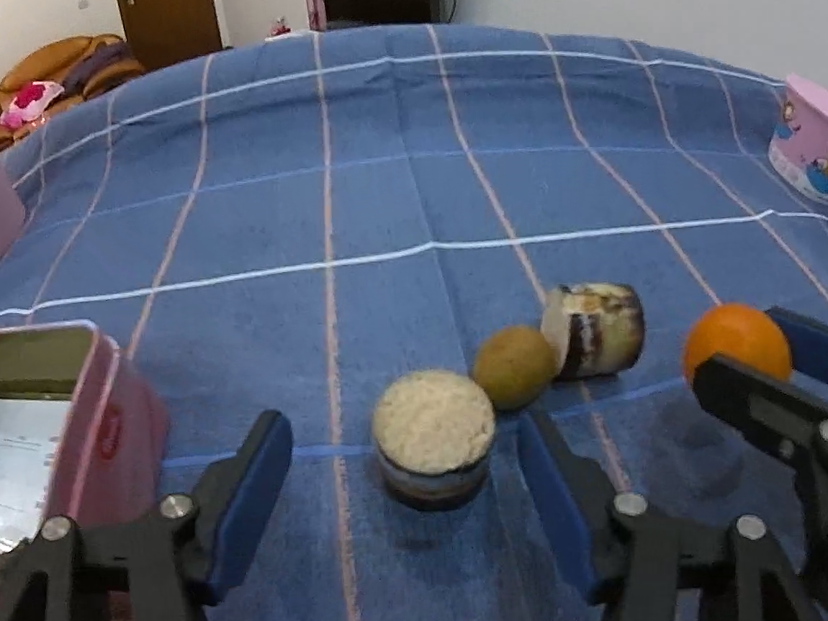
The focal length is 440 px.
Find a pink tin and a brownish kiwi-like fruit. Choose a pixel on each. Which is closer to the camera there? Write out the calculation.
Pink tin: at (122, 427), depth ≈ 11.4 cm
Brownish kiwi-like fruit: at (515, 365), depth ≈ 13.5 cm
Compare the depths: 11.4 < 13.5
Closer to the camera: pink tin
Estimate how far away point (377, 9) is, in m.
1.464
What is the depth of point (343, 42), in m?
0.288
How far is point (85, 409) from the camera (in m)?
0.099
